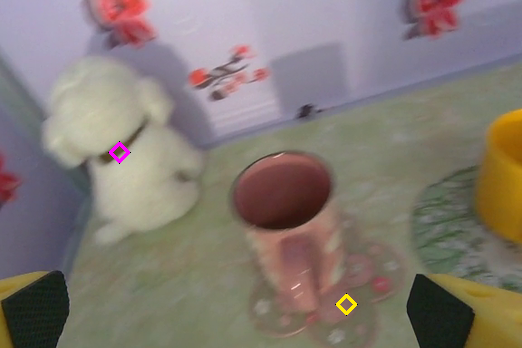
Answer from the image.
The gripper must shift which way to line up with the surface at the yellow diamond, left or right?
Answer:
right
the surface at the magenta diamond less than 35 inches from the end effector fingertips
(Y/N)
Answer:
Y
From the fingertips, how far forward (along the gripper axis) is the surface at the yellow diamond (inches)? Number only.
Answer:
6.0
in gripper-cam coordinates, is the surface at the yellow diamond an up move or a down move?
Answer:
down
